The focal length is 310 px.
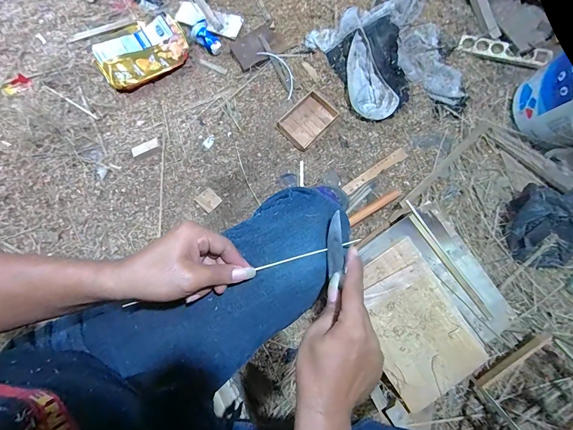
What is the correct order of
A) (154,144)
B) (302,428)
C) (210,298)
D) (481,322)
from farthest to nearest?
(154,144), (481,322), (210,298), (302,428)

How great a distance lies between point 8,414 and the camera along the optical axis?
9.35 inches

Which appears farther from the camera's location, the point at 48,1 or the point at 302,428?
the point at 48,1

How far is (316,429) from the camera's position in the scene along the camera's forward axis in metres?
0.281

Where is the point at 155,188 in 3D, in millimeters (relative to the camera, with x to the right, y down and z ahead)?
(-381, -76, 908)

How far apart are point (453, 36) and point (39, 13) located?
1398 millimetres

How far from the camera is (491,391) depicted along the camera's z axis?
31.70 inches

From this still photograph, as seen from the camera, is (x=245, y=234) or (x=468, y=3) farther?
(x=468, y=3)

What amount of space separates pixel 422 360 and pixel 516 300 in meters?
0.433

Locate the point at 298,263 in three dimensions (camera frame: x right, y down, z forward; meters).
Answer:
(0.014, 0.056, 0.361)

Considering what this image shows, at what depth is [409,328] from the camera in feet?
2.024

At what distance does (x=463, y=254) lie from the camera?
68.1cm

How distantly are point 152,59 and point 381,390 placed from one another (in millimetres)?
1125

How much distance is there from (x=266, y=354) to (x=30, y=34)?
4.176 ft

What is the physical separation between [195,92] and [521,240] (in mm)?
1046

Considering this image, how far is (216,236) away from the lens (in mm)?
339

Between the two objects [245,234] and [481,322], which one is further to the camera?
[481,322]

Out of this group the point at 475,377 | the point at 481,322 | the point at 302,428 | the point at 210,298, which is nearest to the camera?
the point at 302,428

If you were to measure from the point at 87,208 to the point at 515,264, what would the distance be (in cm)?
120.3

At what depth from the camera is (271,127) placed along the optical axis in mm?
969

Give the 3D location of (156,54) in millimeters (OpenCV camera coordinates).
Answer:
(-422, -521, 1015)

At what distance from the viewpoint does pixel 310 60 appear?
992 mm

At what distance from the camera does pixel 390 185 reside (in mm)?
930
